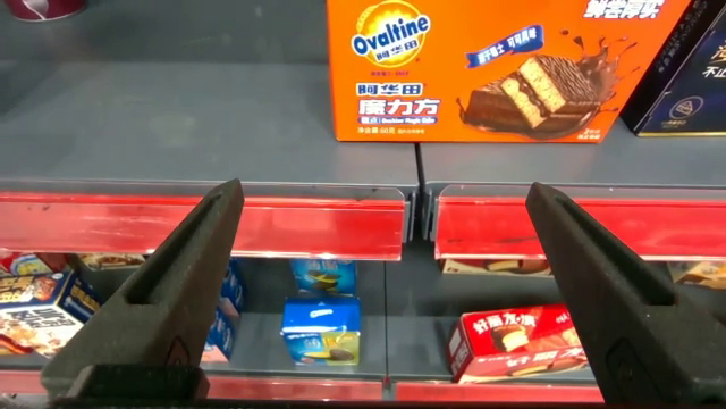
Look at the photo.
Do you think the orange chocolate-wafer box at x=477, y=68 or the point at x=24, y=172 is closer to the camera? the orange chocolate-wafer box at x=477, y=68
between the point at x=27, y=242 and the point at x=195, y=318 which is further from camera the point at x=27, y=242
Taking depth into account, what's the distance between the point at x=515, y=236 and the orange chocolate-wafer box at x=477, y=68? 0.101 metres
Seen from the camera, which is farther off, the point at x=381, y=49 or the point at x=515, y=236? the point at x=515, y=236
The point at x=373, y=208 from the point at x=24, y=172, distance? 0.221 metres
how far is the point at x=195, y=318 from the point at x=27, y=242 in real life 0.229 metres
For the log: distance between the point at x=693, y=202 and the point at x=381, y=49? 0.196 metres
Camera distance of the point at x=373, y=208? 0.213 metres
